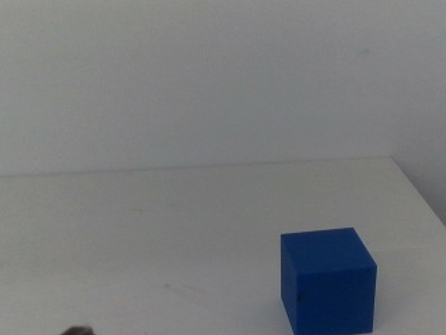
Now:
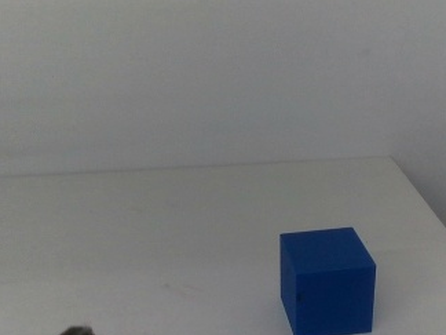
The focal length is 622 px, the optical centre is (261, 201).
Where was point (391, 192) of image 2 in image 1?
[391, 192]
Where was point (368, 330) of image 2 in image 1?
[369, 330]
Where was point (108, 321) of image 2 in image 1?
[108, 322]
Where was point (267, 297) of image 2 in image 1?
[268, 297]
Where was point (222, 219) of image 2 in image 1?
[222, 220]
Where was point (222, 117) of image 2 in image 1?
[222, 117]
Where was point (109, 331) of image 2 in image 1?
[109, 332]
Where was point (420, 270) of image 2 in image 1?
[421, 270]
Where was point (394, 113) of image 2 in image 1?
[394, 113]
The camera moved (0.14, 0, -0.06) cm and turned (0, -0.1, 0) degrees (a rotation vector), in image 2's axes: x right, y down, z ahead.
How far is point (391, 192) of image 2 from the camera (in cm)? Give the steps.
In image 1: (391, 192)
Lens distortion: small
With the camera's turn undone = (391, 192) rotated by (0, 0.1, 0) degrees = (392, 192)
Parallax in x = 392 - 391 = 1 px, too small to triangulate
Depth by eye ≈ 60.4 cm
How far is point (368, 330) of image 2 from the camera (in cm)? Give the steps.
In image 1: (369, 330)
Lens distortion: small
With the camera's turn undone = (369, 330) rotated by (0, 0.1, 0) degrees = (370, 330)
Parallax in x = 370 - 368 = 2 px, too small to triangulate
Depth by eye ≈ 40.4 cm
